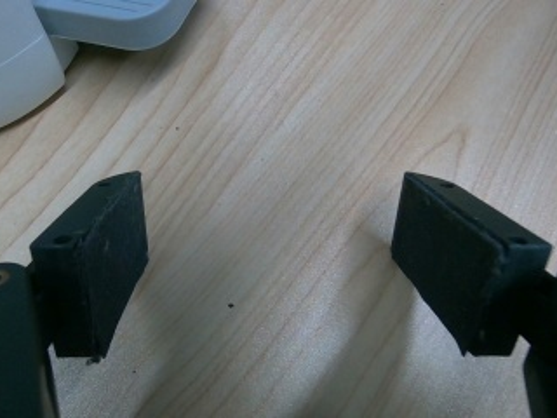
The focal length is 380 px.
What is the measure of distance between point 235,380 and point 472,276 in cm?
5.7

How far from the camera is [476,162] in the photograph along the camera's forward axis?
0.406 feet

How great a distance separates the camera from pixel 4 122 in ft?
0.359

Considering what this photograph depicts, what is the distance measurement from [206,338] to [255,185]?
0.045 metres

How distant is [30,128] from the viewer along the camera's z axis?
0.114 metres

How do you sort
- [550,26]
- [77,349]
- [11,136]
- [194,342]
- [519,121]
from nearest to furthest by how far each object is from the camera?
[77,349]
[194,342]
[11,136]
[519,121]
[550,26]

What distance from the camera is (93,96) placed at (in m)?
0.122

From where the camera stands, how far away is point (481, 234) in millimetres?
66

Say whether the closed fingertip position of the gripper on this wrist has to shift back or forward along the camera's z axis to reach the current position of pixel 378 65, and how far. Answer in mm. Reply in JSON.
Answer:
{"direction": "forward", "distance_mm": 27}

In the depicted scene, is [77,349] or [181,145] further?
[181,145]

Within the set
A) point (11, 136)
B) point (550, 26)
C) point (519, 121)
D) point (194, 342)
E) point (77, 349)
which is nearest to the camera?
point (77, 349)

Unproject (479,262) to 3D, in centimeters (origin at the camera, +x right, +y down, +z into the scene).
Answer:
(3.4, 0.9, 6.6)

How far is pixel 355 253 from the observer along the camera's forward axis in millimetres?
107

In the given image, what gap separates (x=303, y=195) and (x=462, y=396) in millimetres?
64

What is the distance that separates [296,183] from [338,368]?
5.2 centimetres

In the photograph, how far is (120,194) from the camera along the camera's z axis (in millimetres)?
77

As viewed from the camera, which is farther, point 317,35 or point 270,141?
point 317,35

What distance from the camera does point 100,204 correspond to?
0.236ft

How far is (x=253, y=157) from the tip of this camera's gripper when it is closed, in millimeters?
20

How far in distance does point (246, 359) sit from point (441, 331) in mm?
50

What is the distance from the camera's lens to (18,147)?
11.1cm

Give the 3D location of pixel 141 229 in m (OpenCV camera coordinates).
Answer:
(-0.033, 0.005, 0.089)

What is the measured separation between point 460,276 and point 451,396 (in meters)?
0.040

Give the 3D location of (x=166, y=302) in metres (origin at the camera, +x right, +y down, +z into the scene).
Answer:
(-0.029, 0.024, 0.096)

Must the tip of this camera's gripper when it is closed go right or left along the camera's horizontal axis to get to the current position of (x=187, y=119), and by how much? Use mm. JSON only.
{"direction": "left", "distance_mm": 30}

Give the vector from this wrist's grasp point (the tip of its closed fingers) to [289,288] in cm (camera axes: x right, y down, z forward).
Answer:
(0.3, 1.9, -1.1)
